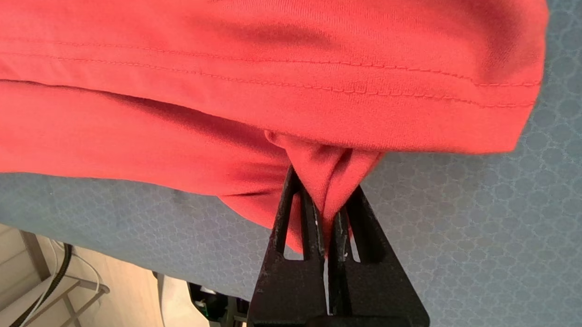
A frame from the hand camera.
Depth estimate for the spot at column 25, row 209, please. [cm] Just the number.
24.6
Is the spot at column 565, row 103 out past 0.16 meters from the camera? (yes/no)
No
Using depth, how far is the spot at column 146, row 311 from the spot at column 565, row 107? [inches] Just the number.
63.0
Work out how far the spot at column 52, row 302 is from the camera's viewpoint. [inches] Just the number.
52.8
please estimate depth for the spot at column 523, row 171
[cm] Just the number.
11.6
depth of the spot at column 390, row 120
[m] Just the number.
0.094
